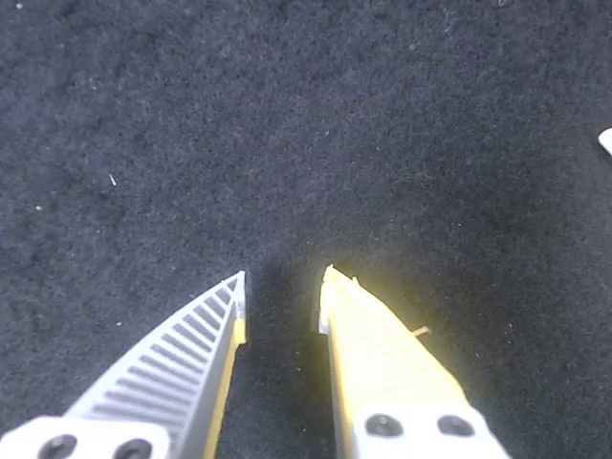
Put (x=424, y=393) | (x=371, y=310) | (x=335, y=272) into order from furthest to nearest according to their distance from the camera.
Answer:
1. (x=335, y=272)
2. (x=371, y=310)
3. (x=424, y=393)

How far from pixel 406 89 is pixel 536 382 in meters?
0.105

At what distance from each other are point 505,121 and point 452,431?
10.4cm

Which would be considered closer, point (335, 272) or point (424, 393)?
point (424, 393)

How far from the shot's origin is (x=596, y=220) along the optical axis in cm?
14.5

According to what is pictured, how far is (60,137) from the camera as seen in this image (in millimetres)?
126

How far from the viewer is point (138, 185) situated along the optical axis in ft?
0.422

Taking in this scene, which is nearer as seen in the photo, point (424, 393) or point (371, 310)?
point (424, 393)

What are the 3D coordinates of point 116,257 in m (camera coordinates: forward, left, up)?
(0.129, 0.053, -0.010)

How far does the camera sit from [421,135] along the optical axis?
0.138 m

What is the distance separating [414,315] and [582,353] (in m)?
0.060

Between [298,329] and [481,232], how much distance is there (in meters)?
0.066

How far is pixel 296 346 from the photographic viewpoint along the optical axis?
0.444 feet

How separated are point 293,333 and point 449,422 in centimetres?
6.7

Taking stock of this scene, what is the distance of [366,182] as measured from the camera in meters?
0.136

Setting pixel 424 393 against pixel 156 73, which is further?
pixel 156 73

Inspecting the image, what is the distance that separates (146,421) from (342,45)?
0.373 feet

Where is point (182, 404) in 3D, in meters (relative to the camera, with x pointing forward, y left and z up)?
(0.083, 0.022, -0.034)

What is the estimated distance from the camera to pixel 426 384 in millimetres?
83

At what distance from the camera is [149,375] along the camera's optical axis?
0.089 m

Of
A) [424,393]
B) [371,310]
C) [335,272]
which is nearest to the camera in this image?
[424,393]

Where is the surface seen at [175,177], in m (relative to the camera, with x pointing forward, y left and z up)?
(0.130, 0.036, 0.014)

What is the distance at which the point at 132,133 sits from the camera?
12.8 centimetres
